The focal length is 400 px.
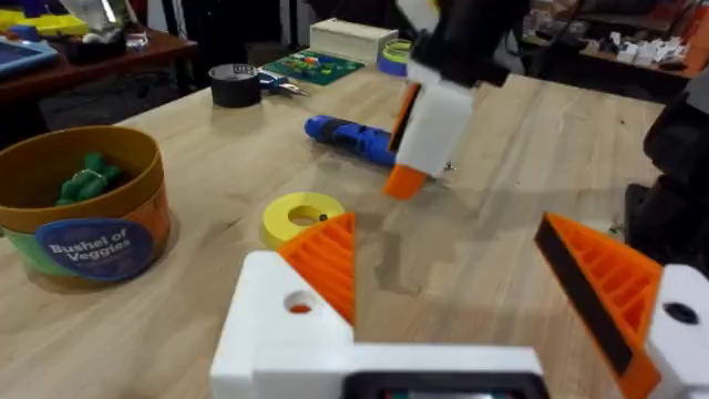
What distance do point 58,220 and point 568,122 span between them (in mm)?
733

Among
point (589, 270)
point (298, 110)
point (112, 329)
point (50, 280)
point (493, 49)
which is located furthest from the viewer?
point (298, 110)

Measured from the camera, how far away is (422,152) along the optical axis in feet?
0.893

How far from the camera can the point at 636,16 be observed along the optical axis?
179.5 centimetres

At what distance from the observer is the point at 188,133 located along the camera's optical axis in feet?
1.986

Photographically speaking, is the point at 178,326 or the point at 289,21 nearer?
the point at 178,326

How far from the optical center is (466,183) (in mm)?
526

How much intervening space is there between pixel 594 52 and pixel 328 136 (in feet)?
5.242

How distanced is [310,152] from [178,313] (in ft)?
0.989

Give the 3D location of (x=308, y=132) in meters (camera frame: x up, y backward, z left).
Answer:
(0.104, -0.592, 0.063)

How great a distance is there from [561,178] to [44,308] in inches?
23.35

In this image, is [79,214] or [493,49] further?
[79,214]

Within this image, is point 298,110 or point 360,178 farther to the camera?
point 298,110

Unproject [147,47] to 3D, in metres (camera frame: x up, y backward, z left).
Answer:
(0.500, -1.290, 0.651)

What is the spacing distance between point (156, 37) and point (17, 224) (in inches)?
51.16

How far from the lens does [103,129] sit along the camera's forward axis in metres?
0.399

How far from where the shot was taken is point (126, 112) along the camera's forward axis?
8.975 feet

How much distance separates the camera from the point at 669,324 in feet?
0.335

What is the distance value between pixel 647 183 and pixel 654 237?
0.171 metres

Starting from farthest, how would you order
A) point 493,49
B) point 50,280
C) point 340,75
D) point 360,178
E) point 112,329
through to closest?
point 340,75 → point 360,178 → point 50,280 → point 112,329 → point 493,49

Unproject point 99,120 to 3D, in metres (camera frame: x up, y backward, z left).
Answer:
(0.540, -2.617, 1.637)

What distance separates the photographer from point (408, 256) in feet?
1.348

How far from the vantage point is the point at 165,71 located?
331.7 cm
